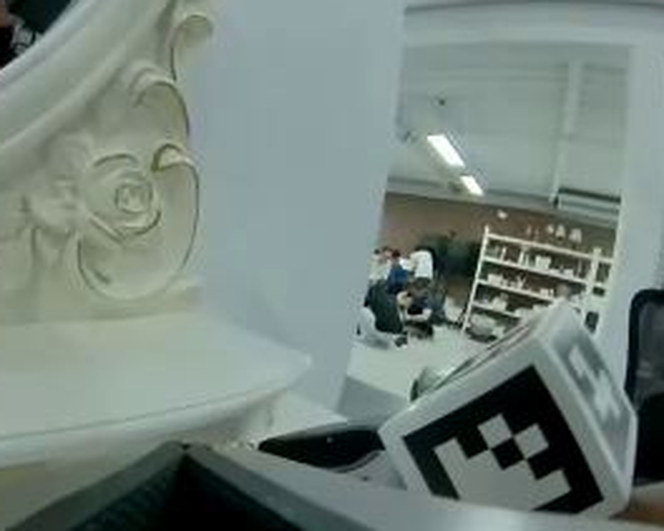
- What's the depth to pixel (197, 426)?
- 17.5 cm.
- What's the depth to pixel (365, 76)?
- 63.3 cm.
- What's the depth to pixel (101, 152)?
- 21.5 cm.
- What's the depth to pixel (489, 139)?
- 429.8 cm.
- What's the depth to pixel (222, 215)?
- 35.8 cm.
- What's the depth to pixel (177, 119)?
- 26.9 cm.
